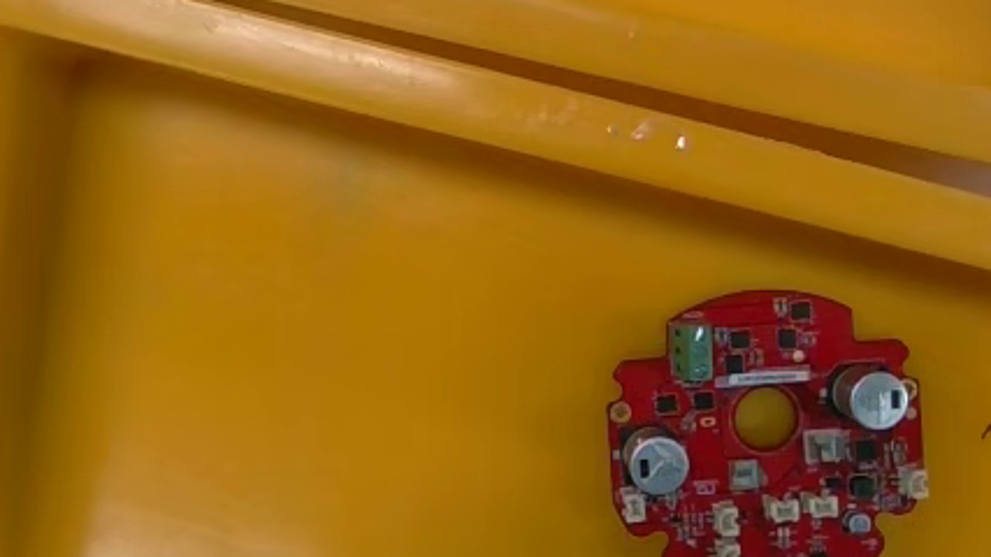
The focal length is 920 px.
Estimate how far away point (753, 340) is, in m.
0.263
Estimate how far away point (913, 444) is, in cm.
26.2
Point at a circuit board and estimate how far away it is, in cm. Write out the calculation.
Position in the image: (764, 444)
Edges: (610, 458), (920, 432)
Size in pixels = √((920 − 610)² + (458 − 432)²) = 311 px
Physical size ≈ 9.0 cm
Distance = focal length × physical size / size in pixels = 920 × 9.0 / 311 = 26.6 cm
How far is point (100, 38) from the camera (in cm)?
19.0
